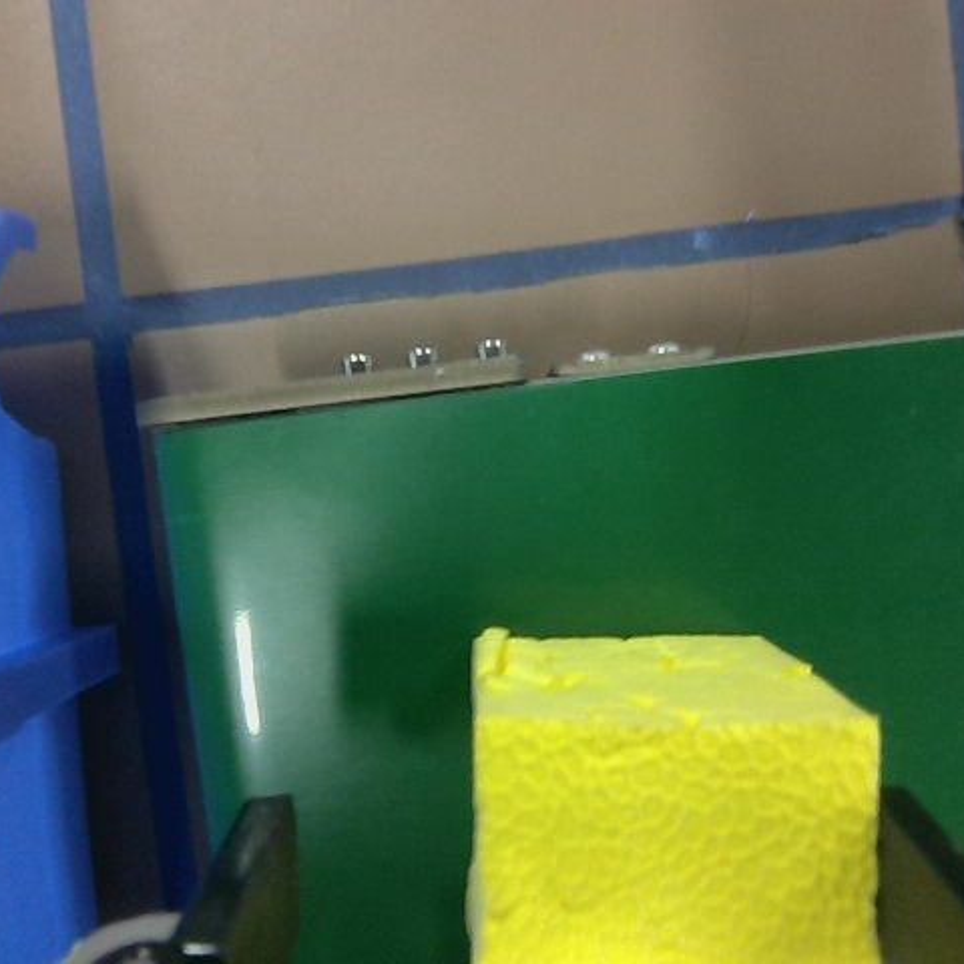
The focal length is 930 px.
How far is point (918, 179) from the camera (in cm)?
25.1
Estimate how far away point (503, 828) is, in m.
0.133
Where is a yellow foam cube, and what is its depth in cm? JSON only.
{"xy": [677, 788], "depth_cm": 13.2}
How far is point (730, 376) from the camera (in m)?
0.185
